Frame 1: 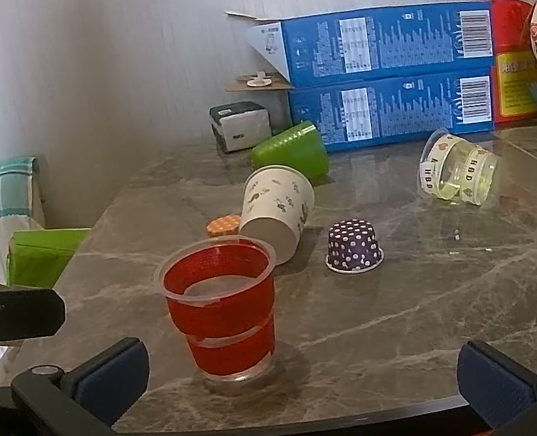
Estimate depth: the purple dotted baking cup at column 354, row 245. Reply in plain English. I'd say 384 millimeters.
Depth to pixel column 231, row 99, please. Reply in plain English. It's about 919 millimeters away.
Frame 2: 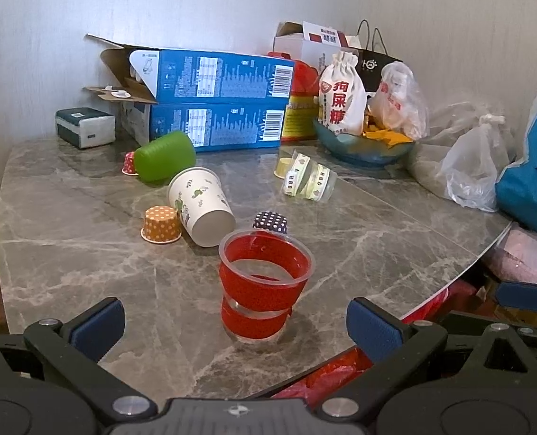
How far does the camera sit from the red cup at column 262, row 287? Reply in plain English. Close to 241 millimeters.
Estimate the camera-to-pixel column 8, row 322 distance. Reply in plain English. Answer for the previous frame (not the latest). Depth: 152 millimeters.
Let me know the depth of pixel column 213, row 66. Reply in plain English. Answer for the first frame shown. It's 897 millimeters away.
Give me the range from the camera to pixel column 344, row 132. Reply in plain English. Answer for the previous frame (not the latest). I'd estimate 689 millimeters.
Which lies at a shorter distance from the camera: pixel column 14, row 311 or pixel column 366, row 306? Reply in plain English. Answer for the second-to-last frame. The closer one is pixel column 14, row 311.
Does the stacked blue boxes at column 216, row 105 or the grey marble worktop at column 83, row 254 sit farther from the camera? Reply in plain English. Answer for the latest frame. I think the stacked blue boxes.
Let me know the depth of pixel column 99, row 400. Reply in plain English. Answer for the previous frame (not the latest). The depth is 101 millimeters.
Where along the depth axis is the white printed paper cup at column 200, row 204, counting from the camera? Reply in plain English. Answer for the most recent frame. I'd say 372 millimeters.
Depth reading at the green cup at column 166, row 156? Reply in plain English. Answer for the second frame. 513 millimeters.
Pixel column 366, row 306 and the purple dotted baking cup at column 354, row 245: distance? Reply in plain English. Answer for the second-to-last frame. My estimate is 59 millimeters.
